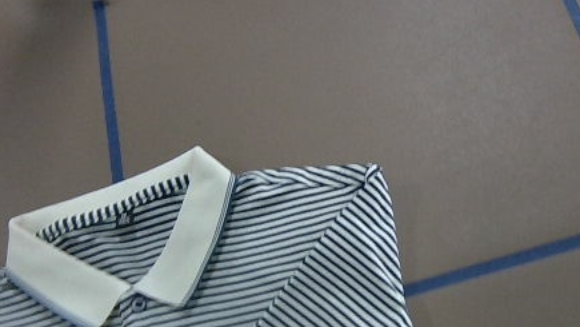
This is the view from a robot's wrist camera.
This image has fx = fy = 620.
The longest visible dimension of the collar near (76, 290) is 166 mm.
Between the shirt near (202, 326) and the collar near (76, 290), the distance is 105 mm.
